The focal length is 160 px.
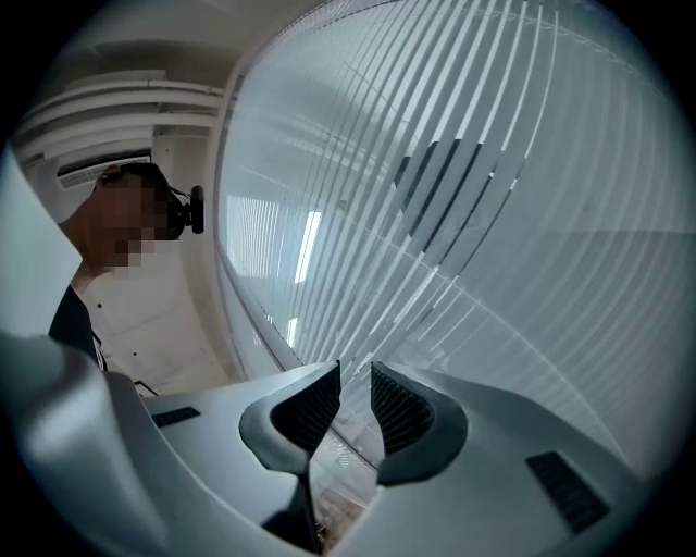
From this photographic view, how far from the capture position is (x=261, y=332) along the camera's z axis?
1.781 ft

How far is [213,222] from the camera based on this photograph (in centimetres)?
76.9

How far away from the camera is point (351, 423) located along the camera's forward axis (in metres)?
0.34

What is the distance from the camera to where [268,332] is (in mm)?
532

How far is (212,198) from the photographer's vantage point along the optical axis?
71.0cm

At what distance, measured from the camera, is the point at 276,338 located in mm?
497

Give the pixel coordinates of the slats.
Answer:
[457,185]
